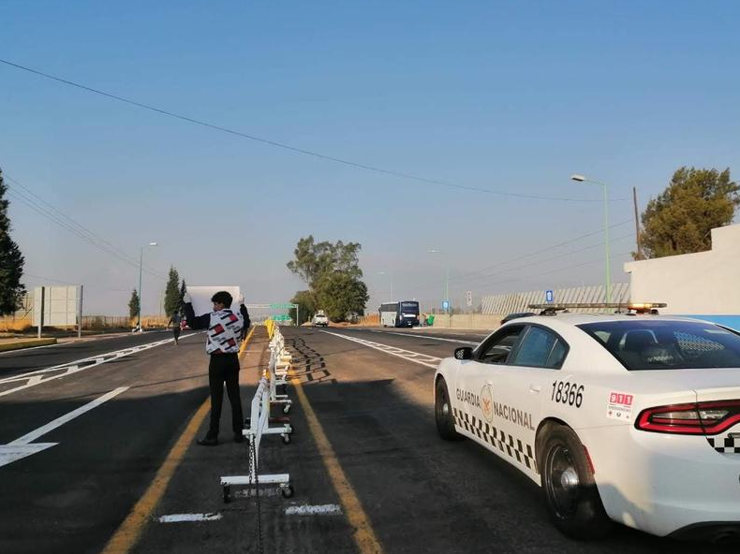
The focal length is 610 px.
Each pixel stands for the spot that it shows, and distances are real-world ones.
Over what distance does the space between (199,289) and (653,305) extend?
50.4ft

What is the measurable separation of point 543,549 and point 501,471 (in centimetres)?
193

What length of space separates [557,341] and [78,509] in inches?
158

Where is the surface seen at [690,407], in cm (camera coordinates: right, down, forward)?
(178, 73, 335)

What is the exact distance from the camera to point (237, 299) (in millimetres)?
22385

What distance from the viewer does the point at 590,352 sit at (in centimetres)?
430

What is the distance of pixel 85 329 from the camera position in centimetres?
5886

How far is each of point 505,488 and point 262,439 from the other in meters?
3.28

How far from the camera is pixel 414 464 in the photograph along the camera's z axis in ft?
19.8

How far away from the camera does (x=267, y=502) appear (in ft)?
16.1

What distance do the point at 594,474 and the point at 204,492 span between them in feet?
10.5

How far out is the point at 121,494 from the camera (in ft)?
16.9

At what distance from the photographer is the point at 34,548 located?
396 cm

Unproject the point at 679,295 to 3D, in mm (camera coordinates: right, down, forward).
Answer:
(15964, 951, 31180)

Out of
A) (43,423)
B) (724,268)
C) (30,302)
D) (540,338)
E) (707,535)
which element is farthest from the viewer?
(30,302)

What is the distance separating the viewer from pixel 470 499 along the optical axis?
4934 mm

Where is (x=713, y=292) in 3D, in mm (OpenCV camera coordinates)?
(16472, 750, 29007)

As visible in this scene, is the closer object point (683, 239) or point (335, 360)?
point (335, 360)

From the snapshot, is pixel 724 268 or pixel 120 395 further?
pixel 724 268

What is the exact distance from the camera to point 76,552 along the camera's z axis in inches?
154

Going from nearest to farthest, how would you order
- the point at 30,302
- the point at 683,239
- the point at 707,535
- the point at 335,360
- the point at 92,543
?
the point at 707,535 → the point at 92,543 → the point at 335,360 → the point at 683,239 → the point at 30,302

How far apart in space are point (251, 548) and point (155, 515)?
109 centimetres

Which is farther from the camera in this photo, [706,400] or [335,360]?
[335,360]
